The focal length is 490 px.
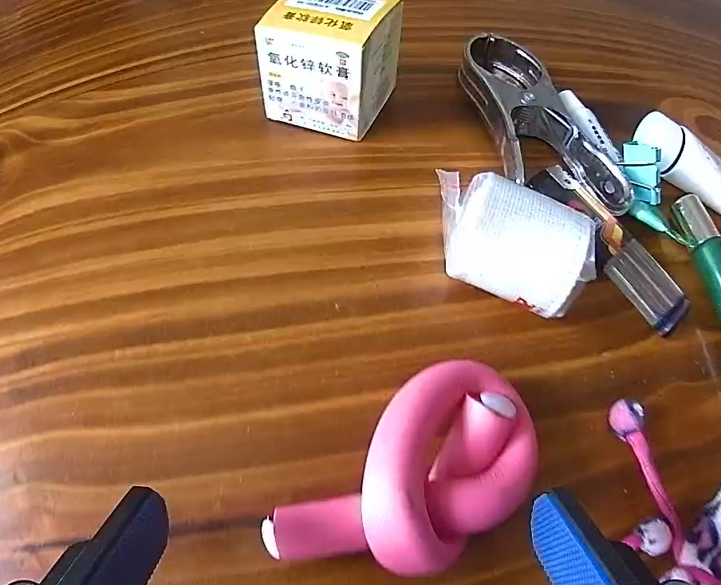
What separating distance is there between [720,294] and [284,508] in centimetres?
18.7

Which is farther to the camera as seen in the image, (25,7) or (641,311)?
(25,7)

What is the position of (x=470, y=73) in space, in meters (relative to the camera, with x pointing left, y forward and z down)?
(-0.051, 0.210, -0.103)

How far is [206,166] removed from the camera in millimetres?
194

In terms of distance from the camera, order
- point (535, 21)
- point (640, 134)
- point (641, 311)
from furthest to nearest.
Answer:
point (535, 21) → point (640, 134) → point (641, 311)

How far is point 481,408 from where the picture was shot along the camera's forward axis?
0.128 meters

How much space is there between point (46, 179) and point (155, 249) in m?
0.081

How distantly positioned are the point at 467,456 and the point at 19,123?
0.275 m

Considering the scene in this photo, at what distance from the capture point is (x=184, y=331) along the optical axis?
16.0 centimetres

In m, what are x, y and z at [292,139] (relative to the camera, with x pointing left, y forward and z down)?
(0.029, 0.202, -0.066)

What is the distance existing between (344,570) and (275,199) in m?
0.134

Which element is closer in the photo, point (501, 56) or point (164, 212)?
point (164, 212)

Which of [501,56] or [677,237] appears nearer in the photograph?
[677,237]

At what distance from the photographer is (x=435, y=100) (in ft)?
0.718

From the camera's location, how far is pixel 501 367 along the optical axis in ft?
0.518

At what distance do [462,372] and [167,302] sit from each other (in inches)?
4.07

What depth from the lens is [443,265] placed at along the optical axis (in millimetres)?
175

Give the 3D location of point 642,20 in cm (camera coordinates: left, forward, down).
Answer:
(-21.7, 29.4, -22.0)

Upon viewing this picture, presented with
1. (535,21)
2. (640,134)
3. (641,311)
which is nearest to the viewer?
(641,311)

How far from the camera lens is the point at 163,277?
0.169 meters

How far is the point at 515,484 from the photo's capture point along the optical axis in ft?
0.398

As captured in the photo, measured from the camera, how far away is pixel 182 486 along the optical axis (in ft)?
0.444

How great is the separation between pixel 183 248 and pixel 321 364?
0.229 ft
